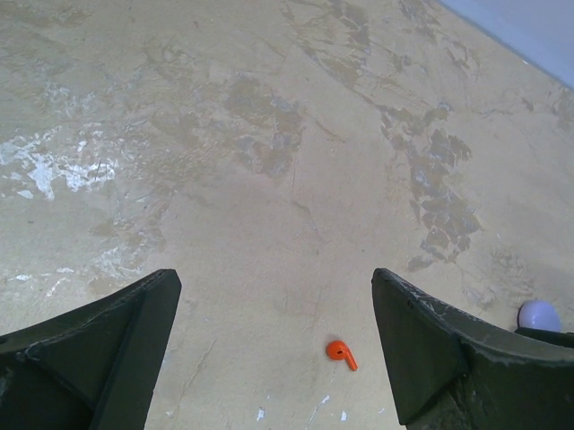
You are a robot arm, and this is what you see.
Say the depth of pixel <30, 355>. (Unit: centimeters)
Around 6.1 cm
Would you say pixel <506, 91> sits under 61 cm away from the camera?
Yes
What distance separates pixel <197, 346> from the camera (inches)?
Around 9.7 in
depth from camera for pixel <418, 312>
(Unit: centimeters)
Around 9.9 cm
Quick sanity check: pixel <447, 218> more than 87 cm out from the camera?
No
